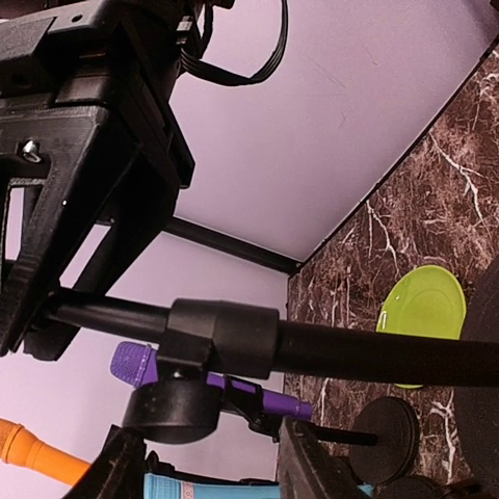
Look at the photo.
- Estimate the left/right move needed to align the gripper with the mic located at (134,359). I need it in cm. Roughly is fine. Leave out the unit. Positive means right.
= -7
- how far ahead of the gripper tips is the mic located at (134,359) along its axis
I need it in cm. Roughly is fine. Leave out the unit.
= 21
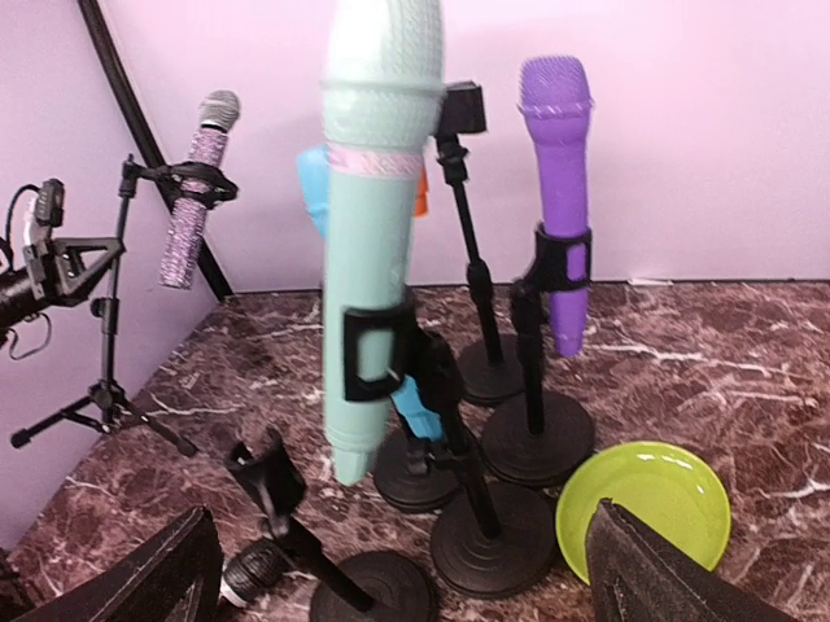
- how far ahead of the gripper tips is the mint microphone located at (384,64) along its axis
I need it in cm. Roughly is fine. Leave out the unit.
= 9
